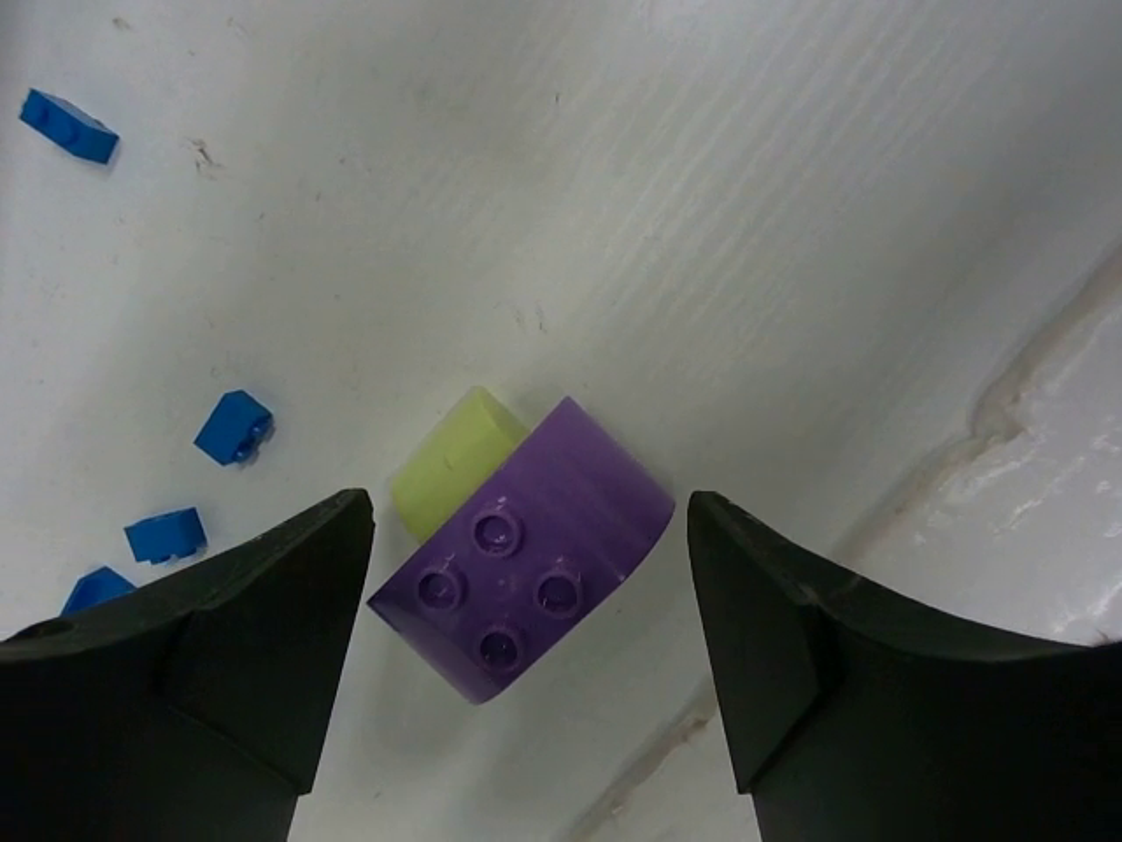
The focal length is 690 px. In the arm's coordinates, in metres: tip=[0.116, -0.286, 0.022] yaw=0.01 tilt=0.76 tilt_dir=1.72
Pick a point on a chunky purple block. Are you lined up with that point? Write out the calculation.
Chunky purple block: at (567, 518)
Spot straight below the gripper: (538, 505)
Error right in the picture: about 0.009 m
Error up in the picture: about 0.003 m
Picture right, in the arm's axes = (cos(yaw), sin(yaw)) = (cos(0.01), sin(0.01)) = (1.000, 0.010)
Picture up, in the arm's axes = (-sin(yaw), cos(yaw)) = (-0.010, 1.000)
Move = error right * picture right + error up * picture up = 0.009 * (1.000, 0.010) + 0.003 * (-0.010, 1.000) = (0.009, 0.003) m
New position = tip + move = (0.116, -0.286) + (0.009, 0.003) = (0.125, -0.283) m
Distance to move = sqrt(0.009^2 + 0.003^2) = 0.009 m
Lined up (within 0.02 m)? 0.009 < 0.02, so yes
